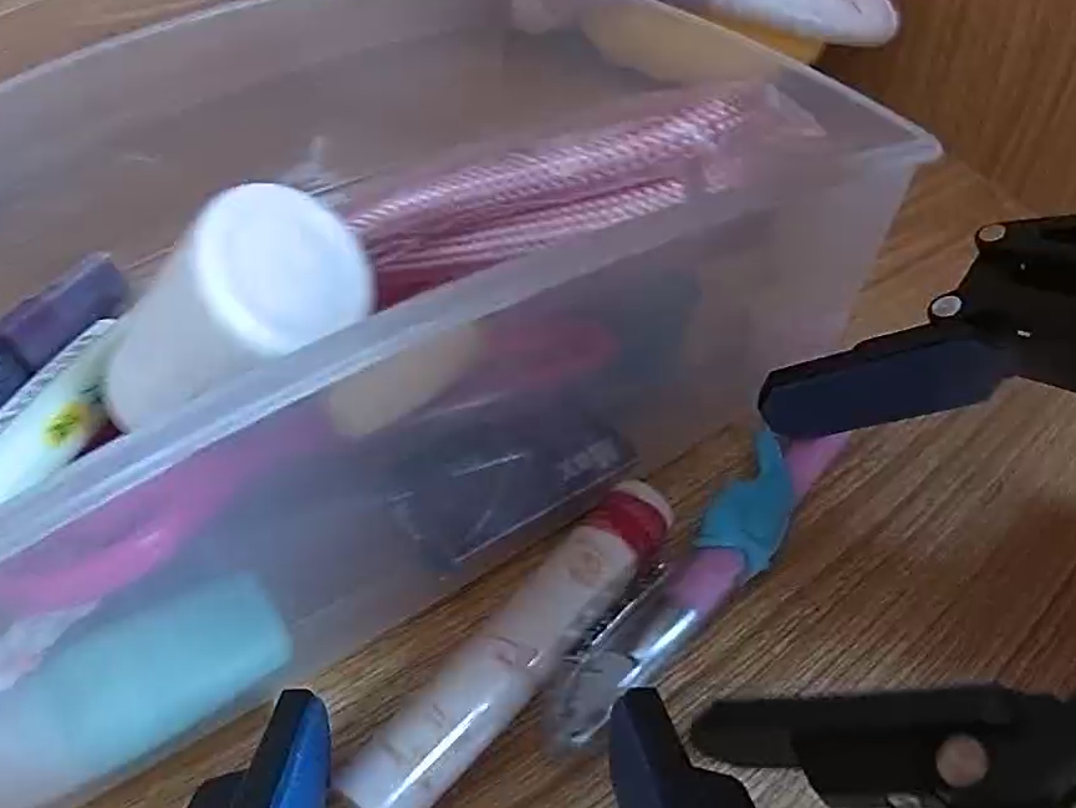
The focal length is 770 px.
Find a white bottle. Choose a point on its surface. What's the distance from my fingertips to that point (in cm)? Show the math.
Where the fingertips would meet: at (471, 719), depth ≈ 13.1 cm
White bottle: at (442, 732), depth ≈ 12.5 cm
Forward = object depth − fingertip depth = 12.5 − 13.1 = -0.6 cm
Right of the fingertips ≈ -0.5 cm
Down from the fingertips ≈ 0.1 cm
Distance = √(forward² + right² + down²) = √((-0.6)² + (-0.5)² + 0.1²) = 0.8 cm
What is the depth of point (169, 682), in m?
0.11
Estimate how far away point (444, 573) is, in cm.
14.3
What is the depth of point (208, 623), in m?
0.11
